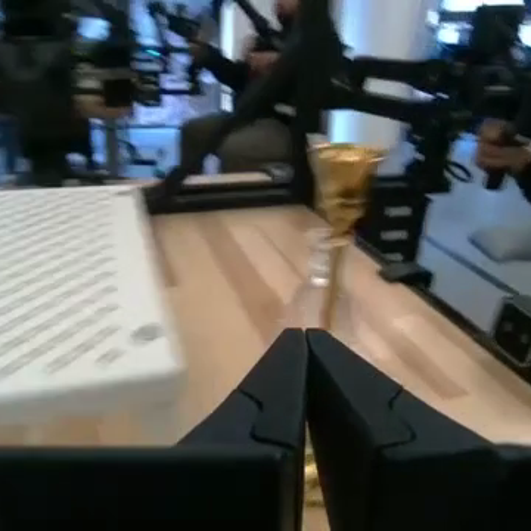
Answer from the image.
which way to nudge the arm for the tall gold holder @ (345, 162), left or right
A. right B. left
A
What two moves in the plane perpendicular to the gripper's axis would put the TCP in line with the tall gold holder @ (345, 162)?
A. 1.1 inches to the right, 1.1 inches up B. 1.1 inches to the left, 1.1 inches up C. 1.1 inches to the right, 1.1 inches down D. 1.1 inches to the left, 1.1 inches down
A
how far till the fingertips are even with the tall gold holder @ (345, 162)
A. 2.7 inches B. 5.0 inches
B
